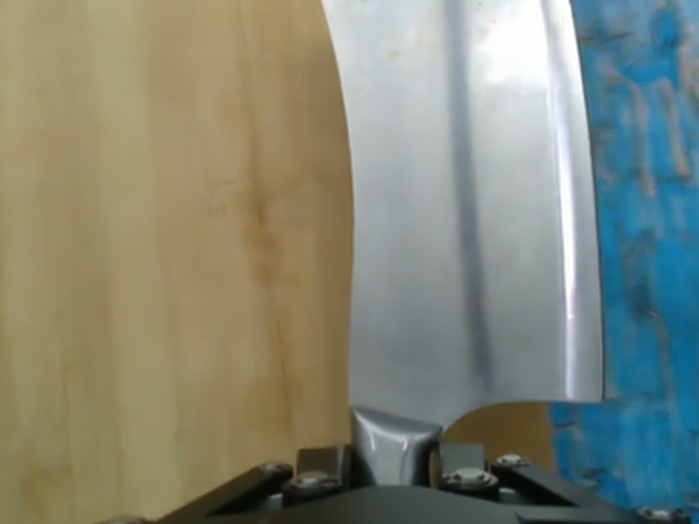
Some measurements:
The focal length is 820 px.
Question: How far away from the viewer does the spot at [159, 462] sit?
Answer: 31.2cm

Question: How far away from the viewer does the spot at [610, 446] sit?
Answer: 31.2cm

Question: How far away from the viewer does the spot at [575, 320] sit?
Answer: 17.4cm

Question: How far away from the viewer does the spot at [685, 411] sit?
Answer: 31.0cm

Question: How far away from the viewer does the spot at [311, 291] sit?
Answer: 31.2cm

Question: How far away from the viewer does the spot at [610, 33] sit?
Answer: 32.3cm

